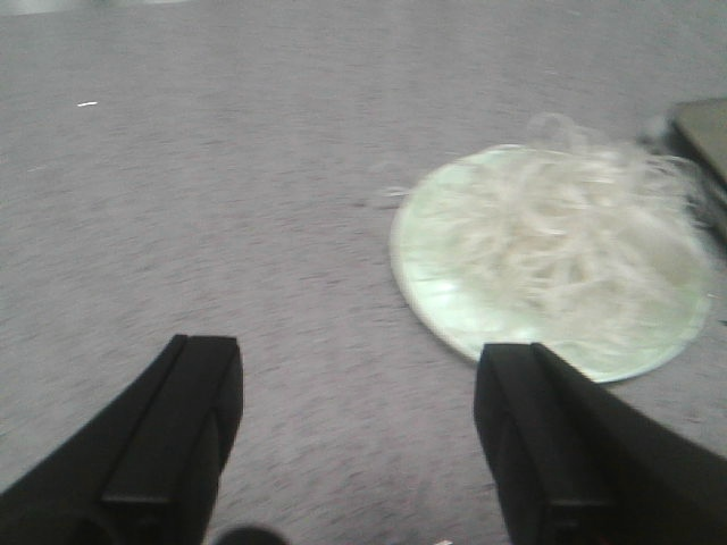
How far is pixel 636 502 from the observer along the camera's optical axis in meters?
0.071

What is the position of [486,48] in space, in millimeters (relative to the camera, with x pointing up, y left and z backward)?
(194, -119, -545)

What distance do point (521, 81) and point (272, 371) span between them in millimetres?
352

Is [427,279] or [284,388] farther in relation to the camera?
[427,279]

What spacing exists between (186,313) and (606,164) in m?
0.253

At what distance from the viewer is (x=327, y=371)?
312mm

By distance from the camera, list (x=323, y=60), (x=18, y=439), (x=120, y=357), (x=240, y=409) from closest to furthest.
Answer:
(x=240, y=409)
(x=18, y=439)
(x=120, y=357)
(x=323, y=60)

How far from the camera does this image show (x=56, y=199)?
409 millimetres

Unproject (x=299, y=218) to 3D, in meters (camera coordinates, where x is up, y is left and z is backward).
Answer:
(0.020, 0.046, -0.393)

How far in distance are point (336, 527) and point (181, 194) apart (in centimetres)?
25.6

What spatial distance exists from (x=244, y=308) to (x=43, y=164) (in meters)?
0.224

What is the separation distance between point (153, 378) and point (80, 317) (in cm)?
28.1

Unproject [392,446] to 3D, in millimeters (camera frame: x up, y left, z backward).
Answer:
(-101, -14, -284)

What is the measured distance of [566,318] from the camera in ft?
1.004

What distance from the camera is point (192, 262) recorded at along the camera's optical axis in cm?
36.7

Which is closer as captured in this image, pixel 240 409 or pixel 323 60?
pixel 240 409

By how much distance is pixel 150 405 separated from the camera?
0.087m

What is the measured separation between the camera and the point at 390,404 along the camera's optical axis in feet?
0.981

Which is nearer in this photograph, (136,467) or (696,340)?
(136,467)

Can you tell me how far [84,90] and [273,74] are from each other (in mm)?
168

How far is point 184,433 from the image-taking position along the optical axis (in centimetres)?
8.2

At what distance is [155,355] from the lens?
1.051 ft

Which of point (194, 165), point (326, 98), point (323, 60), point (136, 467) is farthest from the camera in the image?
point (323, 60)
